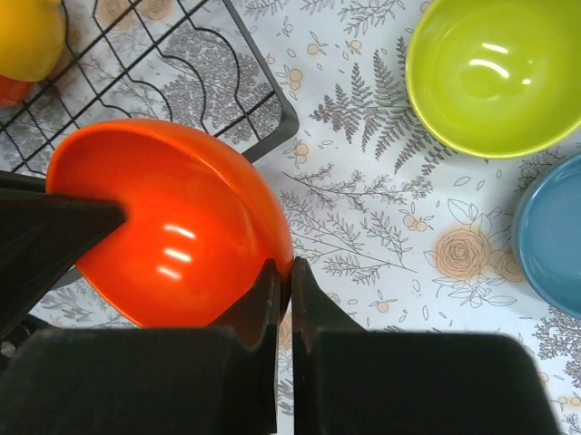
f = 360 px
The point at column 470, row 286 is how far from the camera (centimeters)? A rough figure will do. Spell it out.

Twenty-eight centimetres

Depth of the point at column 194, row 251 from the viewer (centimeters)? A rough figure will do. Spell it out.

Eighteen centimetres

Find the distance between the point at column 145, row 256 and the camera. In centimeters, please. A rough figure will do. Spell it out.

Eighteen centimetres

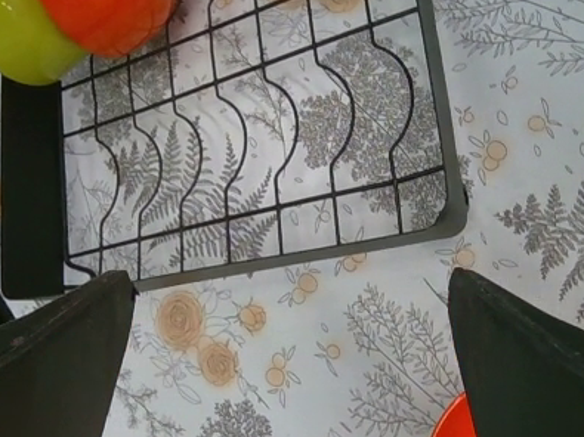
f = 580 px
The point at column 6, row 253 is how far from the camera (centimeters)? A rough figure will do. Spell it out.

Thirty-seven centimetres

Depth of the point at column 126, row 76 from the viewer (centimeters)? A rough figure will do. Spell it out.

Forty-four centimetres

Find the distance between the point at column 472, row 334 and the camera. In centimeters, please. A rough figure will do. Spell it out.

Thirteen centimetres

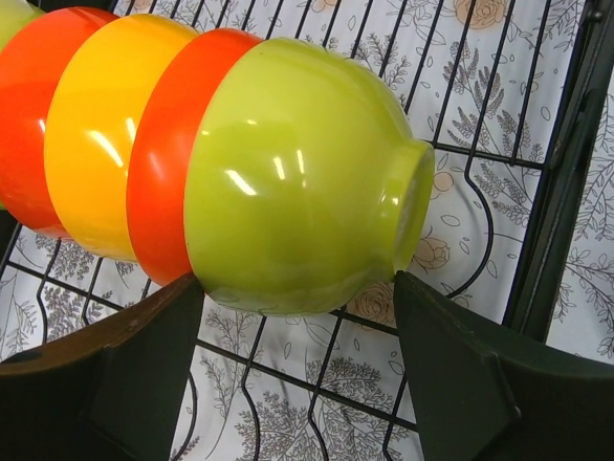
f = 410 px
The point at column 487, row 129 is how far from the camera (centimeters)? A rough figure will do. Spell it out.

Twenty-one centimetres

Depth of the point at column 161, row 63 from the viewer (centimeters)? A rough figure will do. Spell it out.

Fourteen centimetres

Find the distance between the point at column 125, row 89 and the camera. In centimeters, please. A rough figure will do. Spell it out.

Fourteen centimetres

